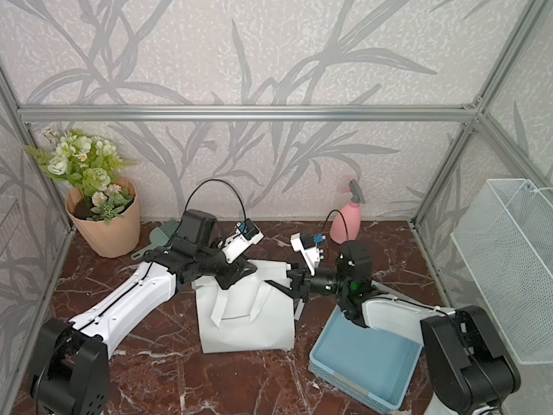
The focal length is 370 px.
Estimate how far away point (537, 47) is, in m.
0.808
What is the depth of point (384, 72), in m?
0.909
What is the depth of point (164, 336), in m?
0.969
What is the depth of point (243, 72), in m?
0.909
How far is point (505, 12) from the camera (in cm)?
80.8
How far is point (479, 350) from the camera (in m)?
0.536
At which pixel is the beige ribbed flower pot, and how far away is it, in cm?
(114, 237), 104.9 cm
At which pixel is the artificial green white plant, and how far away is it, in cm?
(91, 162), 96.0 cm
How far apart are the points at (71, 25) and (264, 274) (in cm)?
70.2
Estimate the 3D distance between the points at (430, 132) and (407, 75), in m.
0.201
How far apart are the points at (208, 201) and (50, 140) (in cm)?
49.3
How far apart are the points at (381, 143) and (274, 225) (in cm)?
39.8
